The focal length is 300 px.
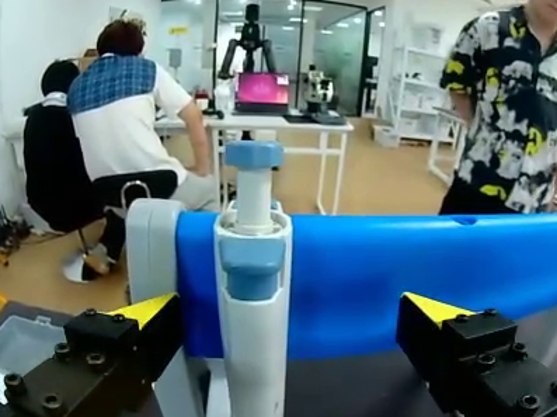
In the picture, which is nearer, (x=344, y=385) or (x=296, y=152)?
(x=344, y=385)

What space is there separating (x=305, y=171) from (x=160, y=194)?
2.076 metres

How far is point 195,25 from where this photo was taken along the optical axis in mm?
4588

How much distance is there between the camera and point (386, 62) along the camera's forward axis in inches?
158.88

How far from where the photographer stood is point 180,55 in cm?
465.7

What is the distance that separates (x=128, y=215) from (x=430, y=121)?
4.724 m

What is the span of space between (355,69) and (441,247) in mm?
5843

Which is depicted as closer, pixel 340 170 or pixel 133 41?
pixel 133 41

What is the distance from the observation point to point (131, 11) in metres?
3.284

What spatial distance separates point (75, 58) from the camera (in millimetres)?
2343

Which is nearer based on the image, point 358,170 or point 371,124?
point 358,170

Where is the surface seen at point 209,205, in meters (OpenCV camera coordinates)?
(-0.332, -0.011, 1.421)

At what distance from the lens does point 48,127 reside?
998 mm

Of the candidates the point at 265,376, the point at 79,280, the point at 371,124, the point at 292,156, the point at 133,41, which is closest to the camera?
the point at 265,376

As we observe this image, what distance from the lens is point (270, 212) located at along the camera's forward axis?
97mm

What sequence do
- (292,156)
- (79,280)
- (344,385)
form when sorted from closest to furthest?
(344,385) < (79,280) < (292,156)

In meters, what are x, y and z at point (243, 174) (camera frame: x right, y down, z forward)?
(-0.010, -0.010, 0.088)

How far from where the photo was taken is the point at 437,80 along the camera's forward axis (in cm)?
377.2

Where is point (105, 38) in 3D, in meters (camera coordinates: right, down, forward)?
(-0.656, -0.620, 0.845)

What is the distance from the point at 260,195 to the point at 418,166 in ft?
11.866

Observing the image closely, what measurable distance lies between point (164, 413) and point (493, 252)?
0.197m

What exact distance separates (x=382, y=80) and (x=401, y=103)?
68.6 cm

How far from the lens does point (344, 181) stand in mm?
2725
